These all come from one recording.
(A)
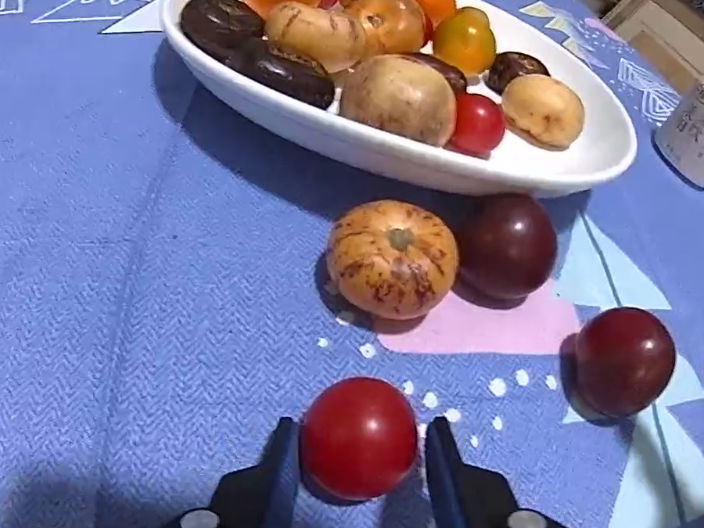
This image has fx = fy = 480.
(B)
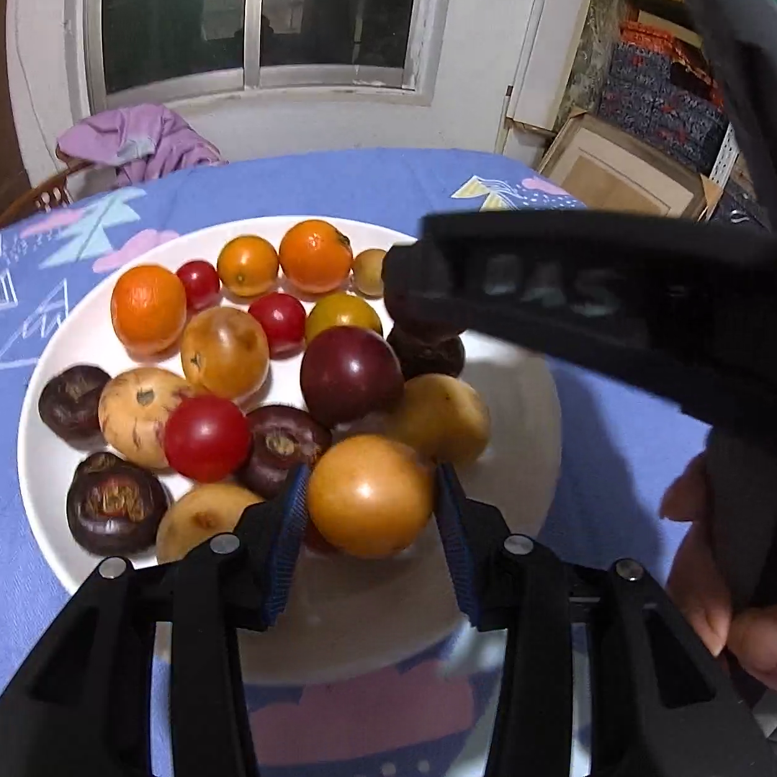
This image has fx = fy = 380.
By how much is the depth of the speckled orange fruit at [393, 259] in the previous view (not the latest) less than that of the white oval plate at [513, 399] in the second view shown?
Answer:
2.9 centimeters.
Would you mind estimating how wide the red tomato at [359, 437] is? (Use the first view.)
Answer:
About 2.9 centimeters.
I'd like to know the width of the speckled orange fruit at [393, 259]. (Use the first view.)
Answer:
About 4.0 centimeters.
